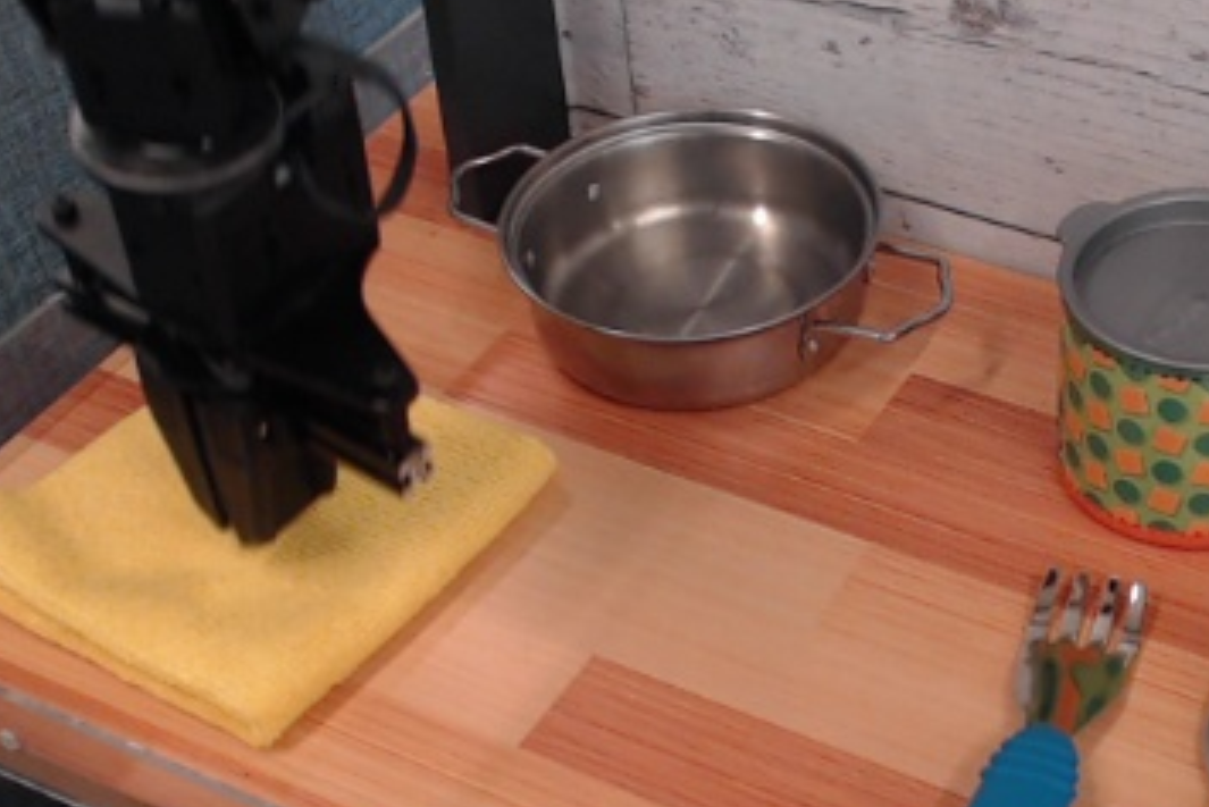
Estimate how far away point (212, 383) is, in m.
0.465
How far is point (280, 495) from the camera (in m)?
0.465
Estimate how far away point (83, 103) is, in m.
0.392
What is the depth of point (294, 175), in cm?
42.3
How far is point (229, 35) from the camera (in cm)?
39.1
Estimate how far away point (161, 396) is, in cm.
46.0
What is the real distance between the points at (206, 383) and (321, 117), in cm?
7.5
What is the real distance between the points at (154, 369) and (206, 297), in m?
0.037
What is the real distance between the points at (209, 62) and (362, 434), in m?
0.087
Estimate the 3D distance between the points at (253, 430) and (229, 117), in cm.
7.5
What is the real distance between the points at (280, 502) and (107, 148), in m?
0.096
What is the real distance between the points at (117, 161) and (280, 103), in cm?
3.5
